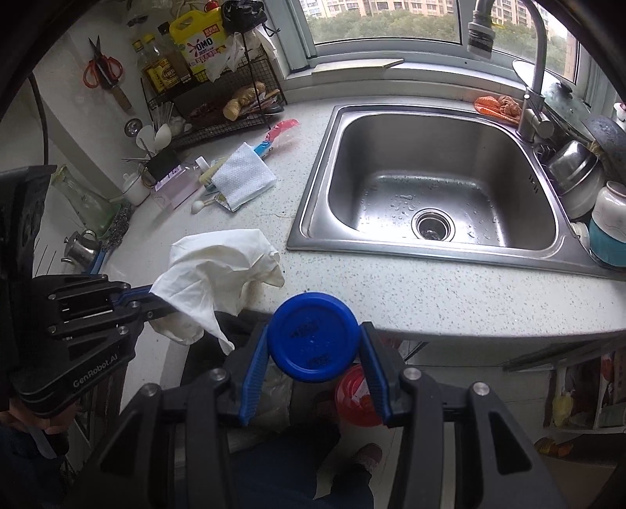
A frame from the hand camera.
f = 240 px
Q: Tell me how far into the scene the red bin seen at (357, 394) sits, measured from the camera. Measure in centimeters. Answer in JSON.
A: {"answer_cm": 76.7}
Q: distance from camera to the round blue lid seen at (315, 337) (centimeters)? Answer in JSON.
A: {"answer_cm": 10.8}
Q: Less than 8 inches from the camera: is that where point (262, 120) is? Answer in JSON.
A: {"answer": false}
